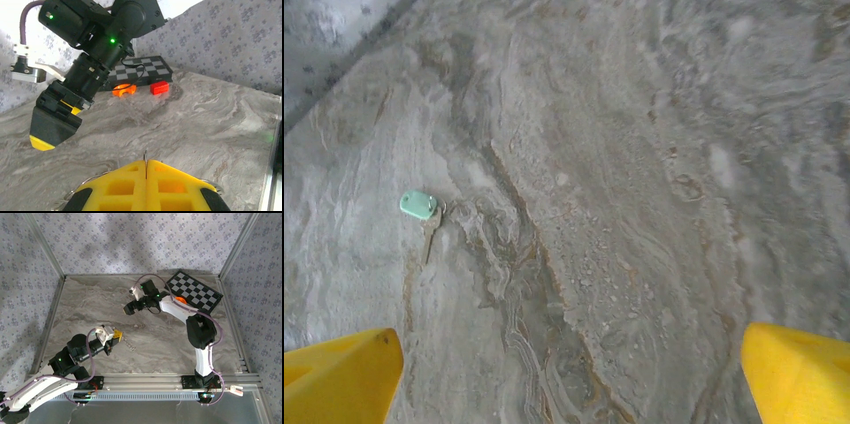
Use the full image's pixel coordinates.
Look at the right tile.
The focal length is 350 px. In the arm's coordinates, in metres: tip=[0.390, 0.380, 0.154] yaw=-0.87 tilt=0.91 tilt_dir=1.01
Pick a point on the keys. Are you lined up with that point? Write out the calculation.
Keys: pixel (428, 232)
Where the gripper would land if lowered straight down: (652, 350)
Error right in the image ≈ -0.186 m
Error up in the image ≈ 0.102 m
Image right, in the arm's axes = (cos(yaw), sin(yaw)) = (cos(-0.87), sin(-0.87)) = (0.645, -0.764)
Image up, in the arm's axes = (-sin(yaw), cos(yaw)) = (0.764, 0.645)
Move = error right × image right + error up × image up = -0.186 × (0.645, -0.764) + 0.102 × (0.764, 0.645) = (-0.042, 0.208) m
New position = tip + move = (0.390, 0.380) + (-0.042, 0.208) = (0.348, 0.588) m
Length of the move = √((-0.042)² + 0.208²) = 0.212 m
Lined up (within 0.02 m)? 0.212 ≥ 0.02, so no
